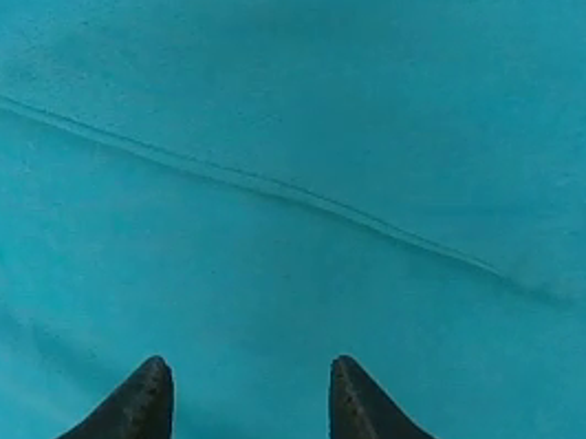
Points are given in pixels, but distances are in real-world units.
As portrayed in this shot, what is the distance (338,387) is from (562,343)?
0.085 meters

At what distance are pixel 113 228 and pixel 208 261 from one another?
24 mm

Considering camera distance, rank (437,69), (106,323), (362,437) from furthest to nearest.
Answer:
(106,323)
(437,69)
(362,437)

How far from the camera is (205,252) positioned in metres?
0.203

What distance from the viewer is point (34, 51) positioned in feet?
0.651

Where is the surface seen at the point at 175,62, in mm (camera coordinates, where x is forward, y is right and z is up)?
(196, -27, 35)

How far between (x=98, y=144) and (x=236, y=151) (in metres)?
0.033

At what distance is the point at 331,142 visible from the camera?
0.195m

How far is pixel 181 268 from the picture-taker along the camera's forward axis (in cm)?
20.5

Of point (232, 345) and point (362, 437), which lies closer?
point (362, 437)

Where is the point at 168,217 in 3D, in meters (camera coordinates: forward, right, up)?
(0.203, -0.029, 0.000)

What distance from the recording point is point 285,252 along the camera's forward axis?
0.200 meters

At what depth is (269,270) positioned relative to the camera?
7.93 inches

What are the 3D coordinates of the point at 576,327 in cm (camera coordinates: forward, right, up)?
(19.5, 6.3, -2.4)

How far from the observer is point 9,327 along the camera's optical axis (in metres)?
0.213

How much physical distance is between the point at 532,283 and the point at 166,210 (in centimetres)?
8.5

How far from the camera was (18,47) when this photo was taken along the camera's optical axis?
19.9 centimetres

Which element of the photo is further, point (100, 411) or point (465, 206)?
point (465, 206)

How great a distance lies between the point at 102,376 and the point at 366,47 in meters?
0.101

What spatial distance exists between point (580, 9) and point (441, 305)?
6.9 centimetres

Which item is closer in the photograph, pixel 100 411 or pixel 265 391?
pixel 100 411

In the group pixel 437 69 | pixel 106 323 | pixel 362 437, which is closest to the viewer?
pixel 362 437

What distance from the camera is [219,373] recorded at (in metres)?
0.208
